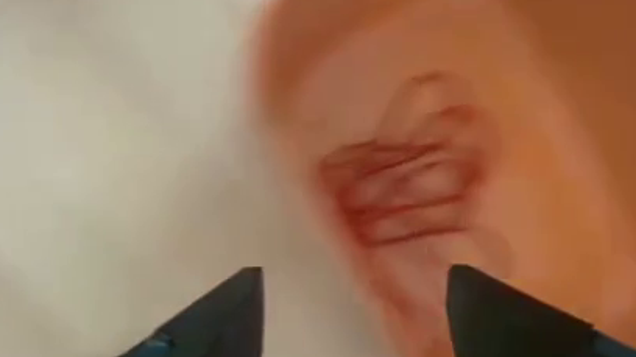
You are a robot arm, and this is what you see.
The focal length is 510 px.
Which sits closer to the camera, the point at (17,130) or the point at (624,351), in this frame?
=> the point at (624,351)
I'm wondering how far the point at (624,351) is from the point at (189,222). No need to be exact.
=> around 177 mm
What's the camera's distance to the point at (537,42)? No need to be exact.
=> around 234 mm
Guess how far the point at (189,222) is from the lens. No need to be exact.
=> around 216 mm
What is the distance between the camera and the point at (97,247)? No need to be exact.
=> around 209 mm
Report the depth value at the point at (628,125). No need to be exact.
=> around 215 mm
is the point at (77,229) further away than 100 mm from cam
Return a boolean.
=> true
